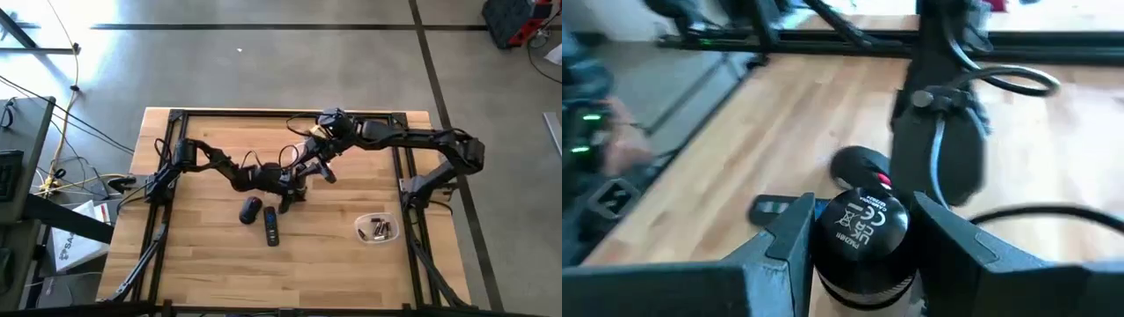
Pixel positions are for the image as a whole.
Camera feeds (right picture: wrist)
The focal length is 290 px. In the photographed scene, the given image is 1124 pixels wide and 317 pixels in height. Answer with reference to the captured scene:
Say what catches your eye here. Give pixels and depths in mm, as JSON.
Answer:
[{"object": "mouse", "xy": [861, 166], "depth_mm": 354}]

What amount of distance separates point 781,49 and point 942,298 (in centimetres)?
64.5

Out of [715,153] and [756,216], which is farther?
[715,153]

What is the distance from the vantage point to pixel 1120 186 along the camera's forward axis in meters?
0.294

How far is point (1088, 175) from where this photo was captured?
0.308 m

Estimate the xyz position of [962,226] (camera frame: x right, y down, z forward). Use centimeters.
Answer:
(3.3, 1.8, 7.7)

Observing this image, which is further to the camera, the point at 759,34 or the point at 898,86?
the point at 759,34

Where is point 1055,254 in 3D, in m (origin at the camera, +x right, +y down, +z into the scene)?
(0.205, 0.090, 0.266)

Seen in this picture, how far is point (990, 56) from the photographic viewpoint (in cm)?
49.1

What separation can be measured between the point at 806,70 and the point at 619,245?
414 millimetres

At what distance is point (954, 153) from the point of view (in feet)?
0.611

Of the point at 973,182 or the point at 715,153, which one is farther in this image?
the point at 715,153

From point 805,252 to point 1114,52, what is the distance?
0.575m

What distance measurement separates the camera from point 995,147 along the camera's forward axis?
0.358 metres

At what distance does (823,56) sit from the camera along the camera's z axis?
589 mm

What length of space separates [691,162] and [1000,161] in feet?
1.448

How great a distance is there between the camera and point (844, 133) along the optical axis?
1.383 ft

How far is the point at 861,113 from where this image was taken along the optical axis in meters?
0.444
